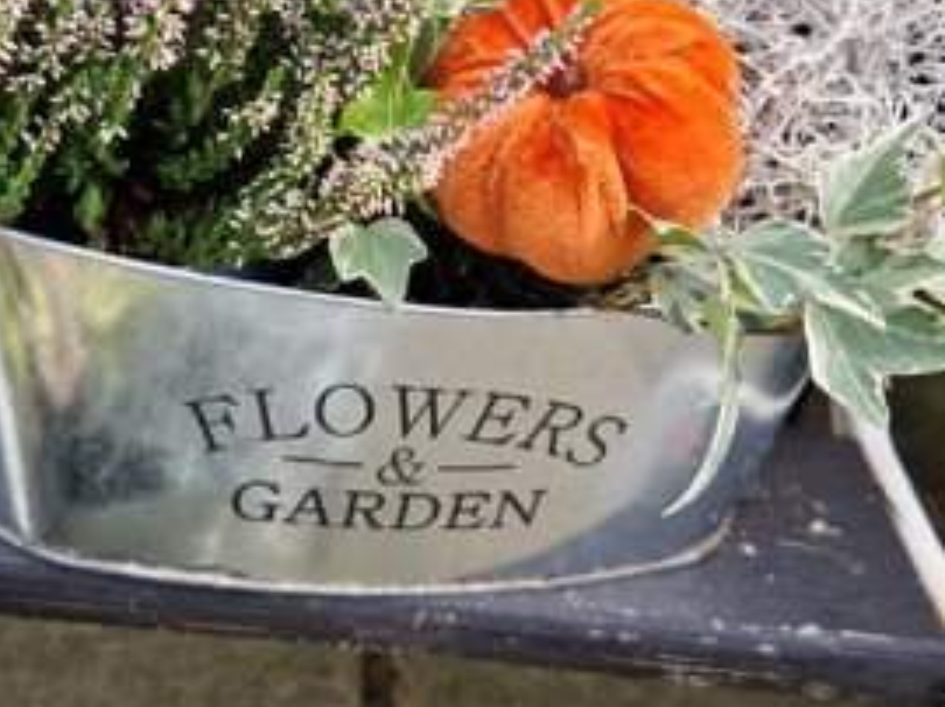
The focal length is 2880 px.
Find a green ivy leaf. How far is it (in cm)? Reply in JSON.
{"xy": [722, 397], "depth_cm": 92.4}
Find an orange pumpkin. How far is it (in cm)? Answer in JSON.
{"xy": [589, 127], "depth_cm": 91.6}
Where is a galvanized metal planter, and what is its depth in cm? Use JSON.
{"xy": [327, 425], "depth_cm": 97.2}
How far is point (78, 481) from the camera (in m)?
0.994
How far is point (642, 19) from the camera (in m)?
0.942
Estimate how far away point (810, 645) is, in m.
1.041
